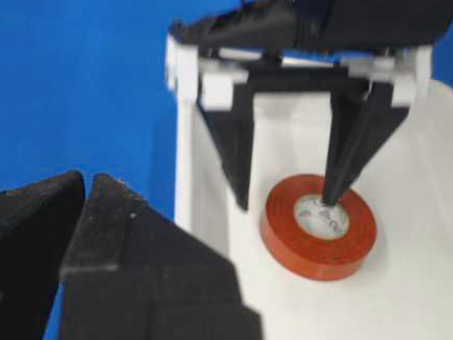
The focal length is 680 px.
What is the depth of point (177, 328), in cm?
6.4
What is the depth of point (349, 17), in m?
0.304
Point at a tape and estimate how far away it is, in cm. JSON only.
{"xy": [321, 242], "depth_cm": 41.4}
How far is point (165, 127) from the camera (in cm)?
49.0
